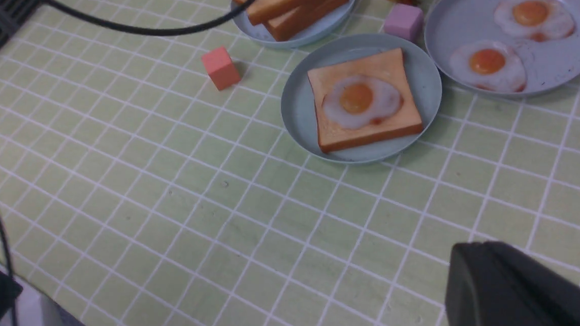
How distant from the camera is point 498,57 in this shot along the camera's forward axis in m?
0.519

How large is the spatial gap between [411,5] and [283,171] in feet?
0.884

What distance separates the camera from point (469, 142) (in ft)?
1.597

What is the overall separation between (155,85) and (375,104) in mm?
325

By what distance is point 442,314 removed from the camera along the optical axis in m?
0.412

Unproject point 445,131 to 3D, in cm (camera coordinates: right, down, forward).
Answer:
(16.9, -3.4, 50.1)

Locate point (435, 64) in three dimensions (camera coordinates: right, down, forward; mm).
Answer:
(164, -112, 522)

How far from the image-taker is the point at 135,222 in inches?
21.76

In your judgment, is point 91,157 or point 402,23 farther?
point 91,157

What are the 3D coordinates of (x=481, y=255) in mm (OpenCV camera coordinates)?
(41, 20, 99)

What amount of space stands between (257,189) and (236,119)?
110mm

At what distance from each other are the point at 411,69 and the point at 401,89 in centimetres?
4.2

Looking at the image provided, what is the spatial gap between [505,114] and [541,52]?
0.090 meters

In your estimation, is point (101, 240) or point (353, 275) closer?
point (353, 275)

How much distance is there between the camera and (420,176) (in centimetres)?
48.3

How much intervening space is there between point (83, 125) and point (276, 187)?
318 millimetres

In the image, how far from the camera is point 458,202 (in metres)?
0.458

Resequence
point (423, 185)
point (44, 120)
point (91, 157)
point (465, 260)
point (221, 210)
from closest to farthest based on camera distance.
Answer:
point (465, 260)
point (423, 185)
point (221, 210)
point (91, 157)
point (44, 120)

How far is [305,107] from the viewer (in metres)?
0.567

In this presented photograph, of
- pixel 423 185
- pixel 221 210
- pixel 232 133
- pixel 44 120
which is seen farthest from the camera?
pixel 44 120

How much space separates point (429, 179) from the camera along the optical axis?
0.479m

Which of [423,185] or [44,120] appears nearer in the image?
[423,185]

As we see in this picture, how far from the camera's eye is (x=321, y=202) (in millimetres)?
499
